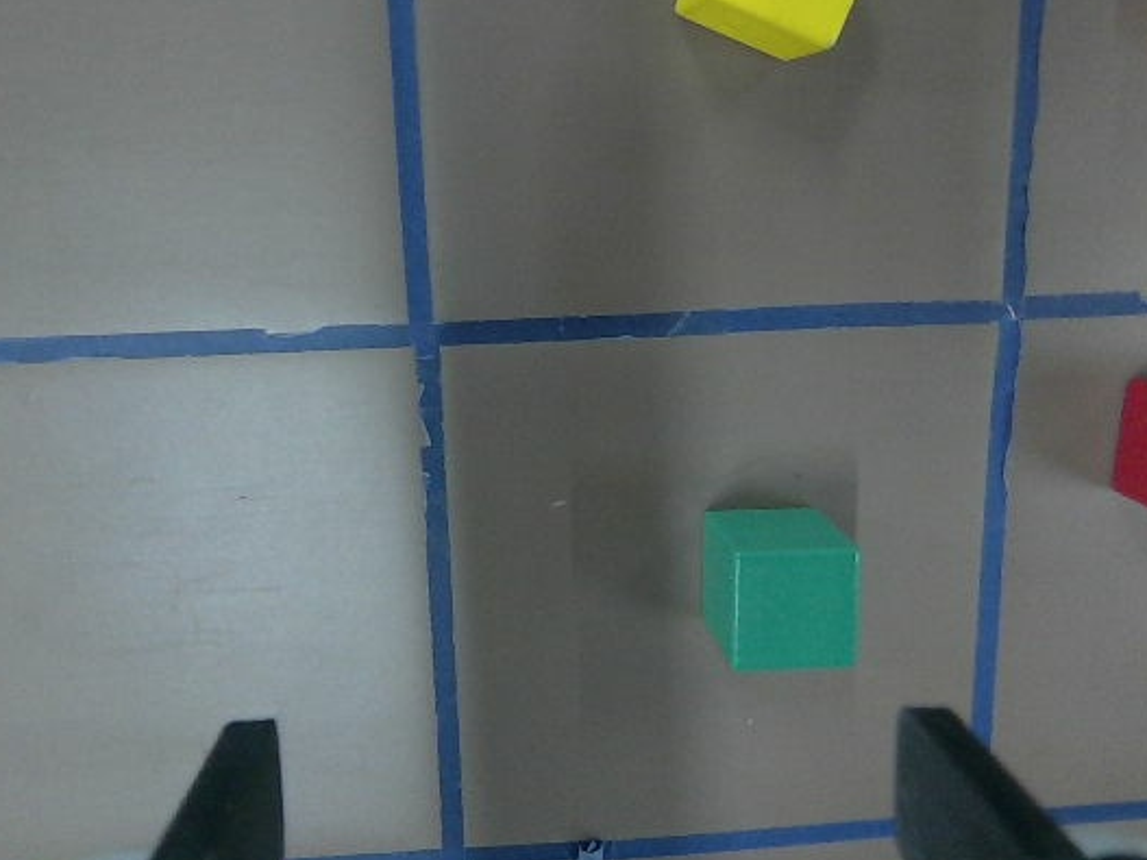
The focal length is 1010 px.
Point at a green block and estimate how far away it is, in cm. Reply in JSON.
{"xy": [780, 564], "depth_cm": 38.1}
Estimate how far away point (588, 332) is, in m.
0.407
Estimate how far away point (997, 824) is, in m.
0.115
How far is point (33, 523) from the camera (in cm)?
41.2
